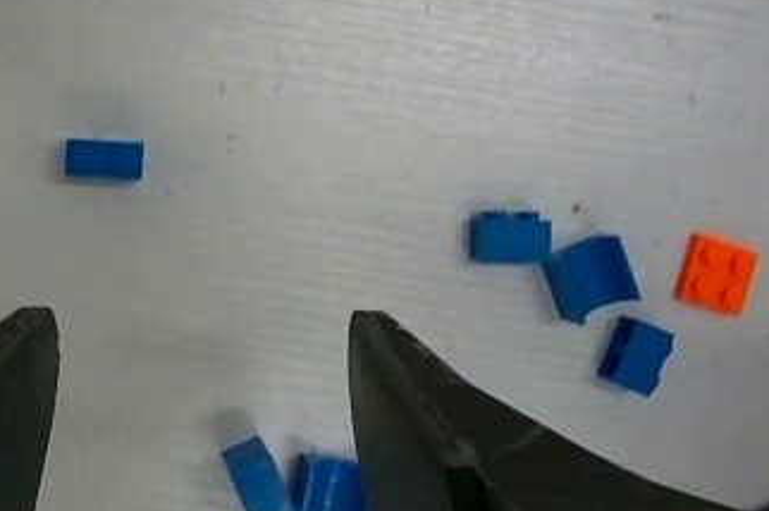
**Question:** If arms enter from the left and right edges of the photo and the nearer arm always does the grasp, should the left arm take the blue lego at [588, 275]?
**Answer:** no

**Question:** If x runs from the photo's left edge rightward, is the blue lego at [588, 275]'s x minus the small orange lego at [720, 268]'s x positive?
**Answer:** no

